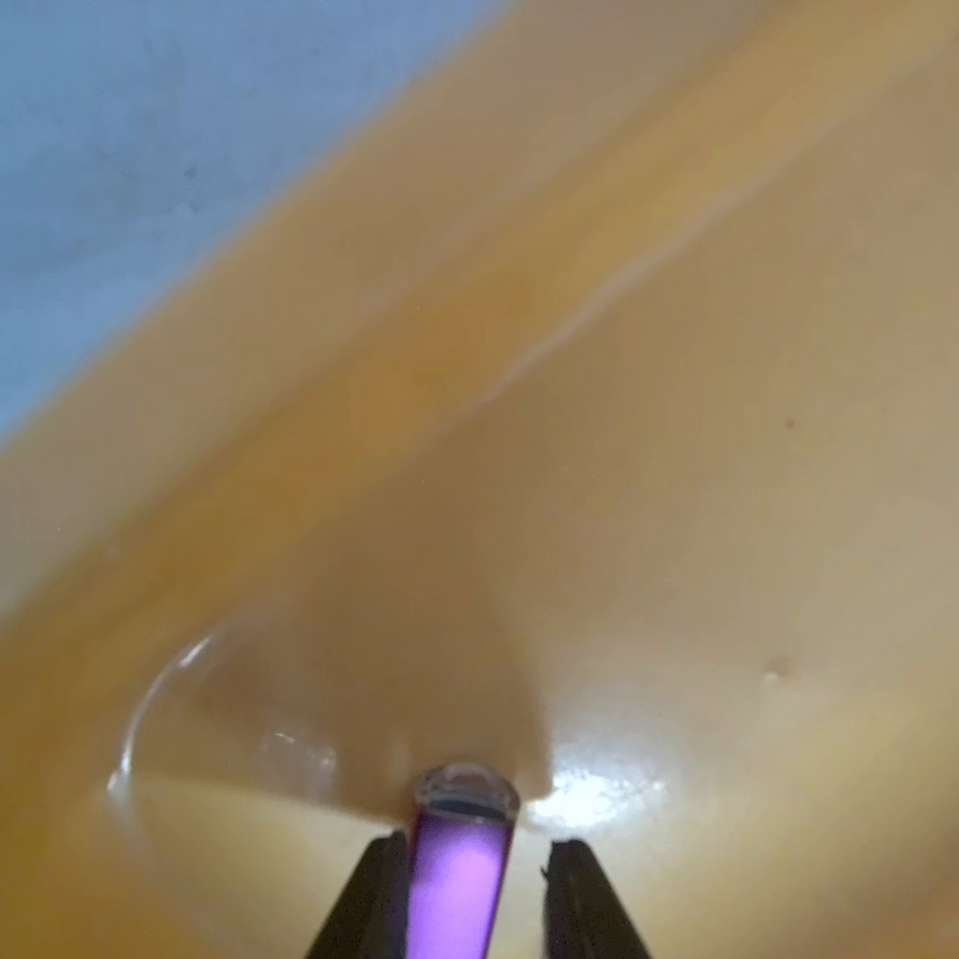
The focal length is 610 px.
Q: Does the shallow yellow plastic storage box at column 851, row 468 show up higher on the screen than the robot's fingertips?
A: yes
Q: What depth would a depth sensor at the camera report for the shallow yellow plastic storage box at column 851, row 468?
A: 95mm
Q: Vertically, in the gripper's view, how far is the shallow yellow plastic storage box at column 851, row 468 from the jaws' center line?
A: 53mm up
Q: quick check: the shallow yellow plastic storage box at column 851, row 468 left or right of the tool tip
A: right
